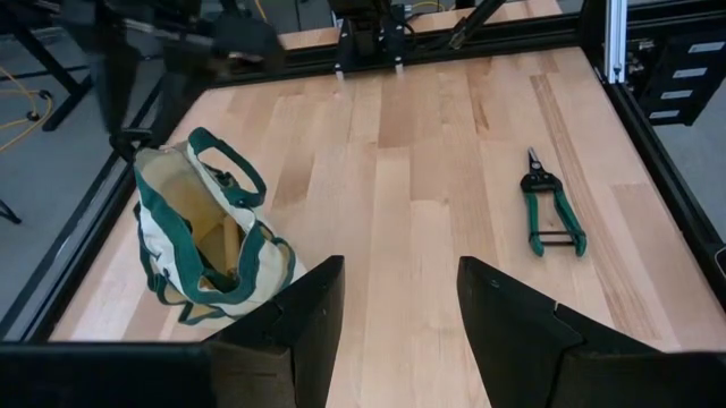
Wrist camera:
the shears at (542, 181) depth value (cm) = 44
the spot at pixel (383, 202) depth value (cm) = 48
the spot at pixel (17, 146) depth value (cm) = 234
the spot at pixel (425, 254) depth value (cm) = 42
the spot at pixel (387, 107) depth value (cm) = 60
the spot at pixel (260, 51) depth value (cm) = 26
